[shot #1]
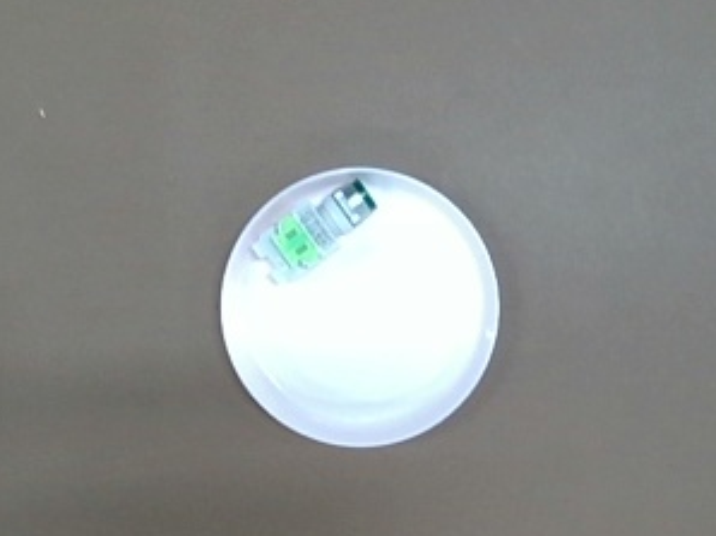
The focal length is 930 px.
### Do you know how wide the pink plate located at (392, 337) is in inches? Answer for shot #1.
around 7.2in

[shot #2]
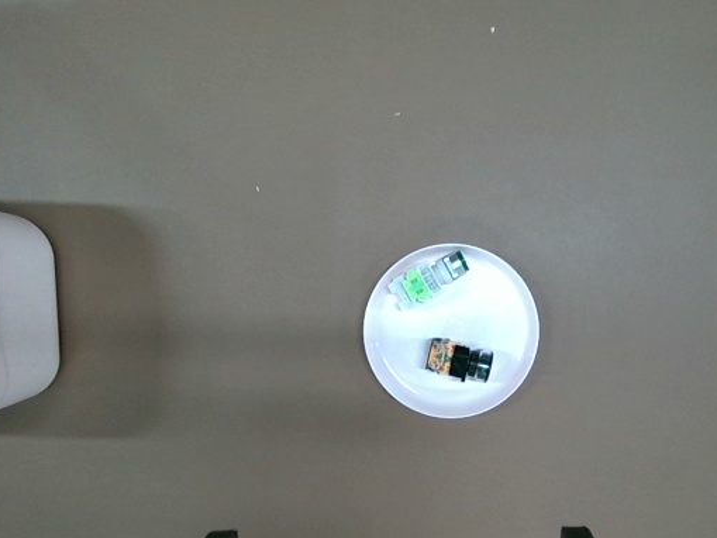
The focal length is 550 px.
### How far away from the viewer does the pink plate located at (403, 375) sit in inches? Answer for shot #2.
around 23.1in

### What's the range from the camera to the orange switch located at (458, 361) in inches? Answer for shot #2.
around 22.0in

